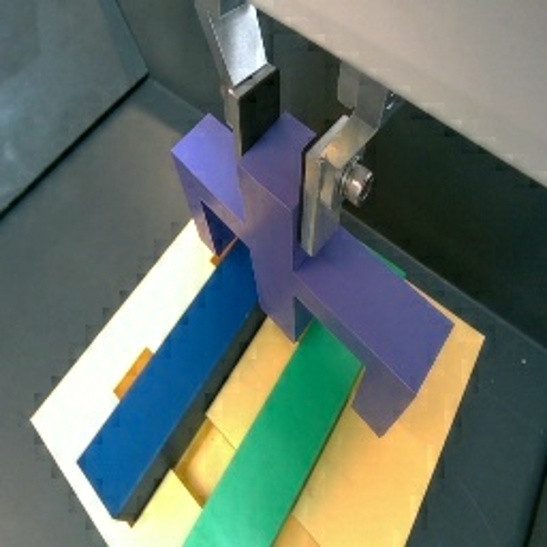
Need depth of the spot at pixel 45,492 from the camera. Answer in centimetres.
26.6 centimetres.
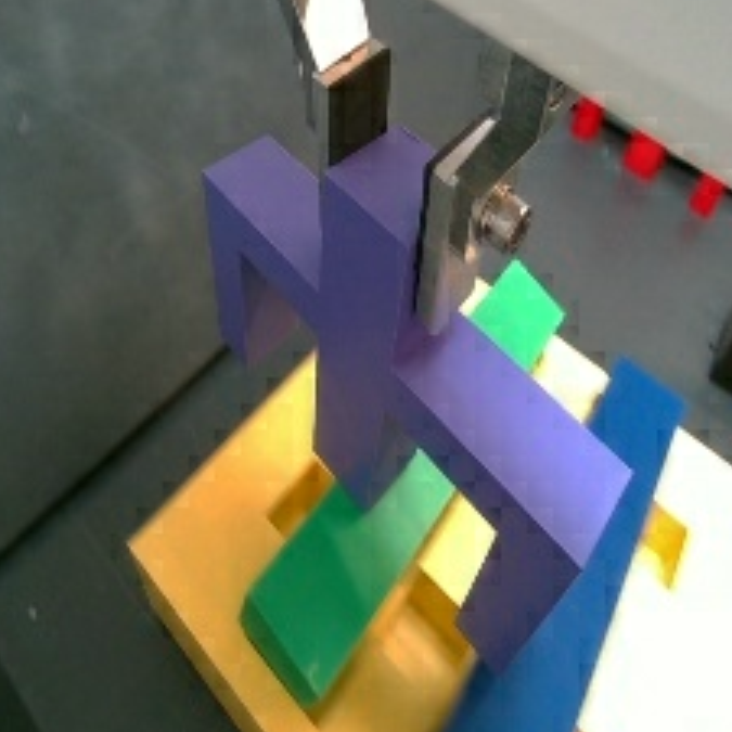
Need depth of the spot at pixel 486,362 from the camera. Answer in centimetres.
15.3 centimetres.
